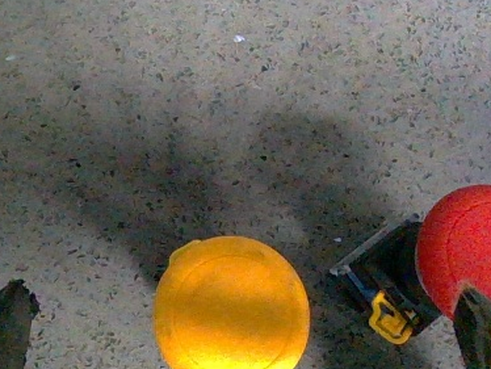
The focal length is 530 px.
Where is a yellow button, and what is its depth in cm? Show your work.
Position in the image: (231, 305)
Edges: (154, 317), (309, 317)
Span in pixels = 309 - 154 = 155 px
Physical span ≈ 3.8 cm
Distance = focal length * physical span / span in pixels = 530 * 3.8 / 155 = 13.0 cm
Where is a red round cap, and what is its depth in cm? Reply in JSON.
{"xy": [490, 237], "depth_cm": 12.9}
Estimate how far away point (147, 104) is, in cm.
22.0
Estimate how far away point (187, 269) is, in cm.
13.0
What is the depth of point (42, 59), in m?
0.225
